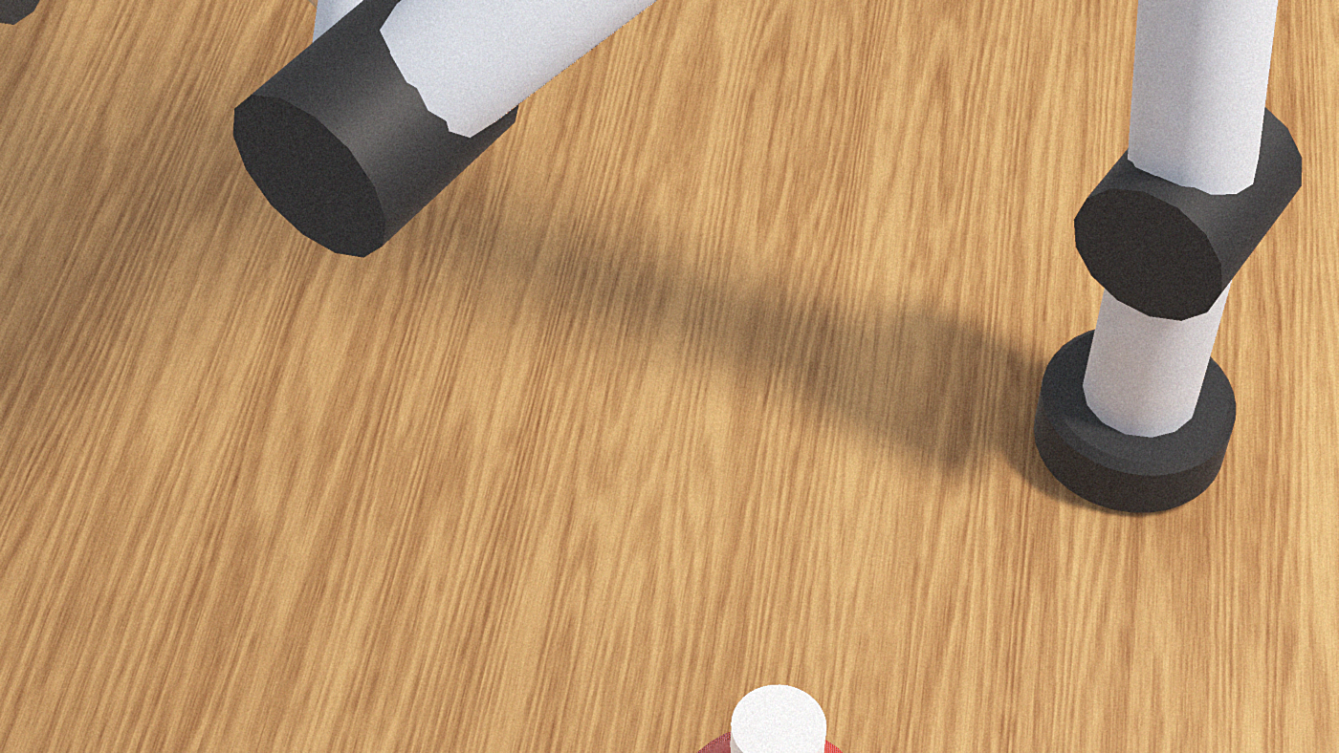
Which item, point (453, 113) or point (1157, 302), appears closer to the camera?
point (453, 113)

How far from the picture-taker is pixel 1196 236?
87.7 cm

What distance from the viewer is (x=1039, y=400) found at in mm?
1023

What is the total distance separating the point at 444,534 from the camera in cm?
100.4

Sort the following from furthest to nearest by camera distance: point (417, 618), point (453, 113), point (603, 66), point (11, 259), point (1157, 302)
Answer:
1. point (603, 66)
2. point (11, 259)
3. point (417, 618)
4. point (1157, 302)
5. point (453, 113)

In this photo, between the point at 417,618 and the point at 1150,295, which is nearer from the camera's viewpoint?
the point at 1150,295

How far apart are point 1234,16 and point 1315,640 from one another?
0.290 metres

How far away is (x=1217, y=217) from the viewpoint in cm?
87.9

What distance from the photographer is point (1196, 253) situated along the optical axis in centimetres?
88.3

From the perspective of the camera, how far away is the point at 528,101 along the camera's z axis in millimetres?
1173

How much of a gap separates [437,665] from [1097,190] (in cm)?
32.9

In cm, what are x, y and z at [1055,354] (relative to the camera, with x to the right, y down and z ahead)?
(17.0, -1.0, 102.9)

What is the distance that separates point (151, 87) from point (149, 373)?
0.618ft

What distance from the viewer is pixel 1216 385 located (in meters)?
1.013

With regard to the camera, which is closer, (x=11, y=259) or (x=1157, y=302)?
(x=1157, y=302)

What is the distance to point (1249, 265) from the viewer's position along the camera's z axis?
1.105 metres

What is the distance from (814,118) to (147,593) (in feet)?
1.344

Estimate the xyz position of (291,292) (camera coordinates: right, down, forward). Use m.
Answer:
(-0.177, -0.039, 1.091)

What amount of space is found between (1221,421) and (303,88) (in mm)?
459

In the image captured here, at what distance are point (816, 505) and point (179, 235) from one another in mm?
338

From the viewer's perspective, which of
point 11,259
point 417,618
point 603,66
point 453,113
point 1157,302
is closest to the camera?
point 453,113

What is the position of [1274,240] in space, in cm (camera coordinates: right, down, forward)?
(28.9, -6.5, 111.5)

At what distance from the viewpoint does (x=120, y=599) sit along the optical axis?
3.223 ft
